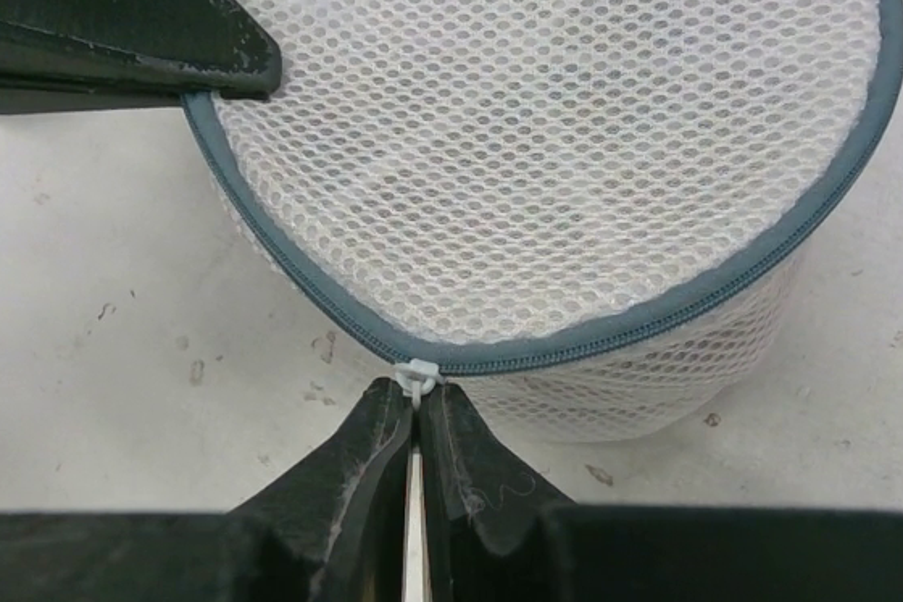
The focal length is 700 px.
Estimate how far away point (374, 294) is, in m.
0.142
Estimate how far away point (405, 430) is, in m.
0.115
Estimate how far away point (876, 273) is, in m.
0.255
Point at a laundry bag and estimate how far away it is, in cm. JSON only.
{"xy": [540, 165], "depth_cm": 14.8}
